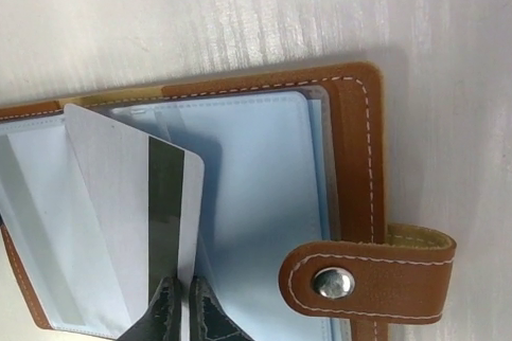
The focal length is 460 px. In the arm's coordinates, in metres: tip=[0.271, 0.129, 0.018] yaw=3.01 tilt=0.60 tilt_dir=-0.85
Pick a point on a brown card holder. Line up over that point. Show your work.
Brown card holder: pixel (393, 257)
Going straight down, the gripper lands at: (205, 263)
Offset right in the picture ≈ 0.059 m
Offset up in the picture ≈ 0.028 m
Picture right, in the arm's axes = (cos(yaw), sin(yaw)) = (cos(3.01), sin(3.01)) = (-0.991, 0.131)
Picture up, in the arm's axes = (-sin(yaw), cos(yaw)) = (-0.131, -0.991)
Move = offset right × picture right + offset up × picture up = 0.059 × (-0.991, 0.131) + 0.028 × (-0.131, -0.991) = (-0.062, -0.020) m
Target = tip + move = (0.271, 0.129) + (-0.062, -0.020) = (0.209, 0.109) m
Length of the move = √((-0.062)² + (-0.020)²) = 0.065 m
Already lined up (within 0.02 m)? 0.065 ≥ 0.02, so no
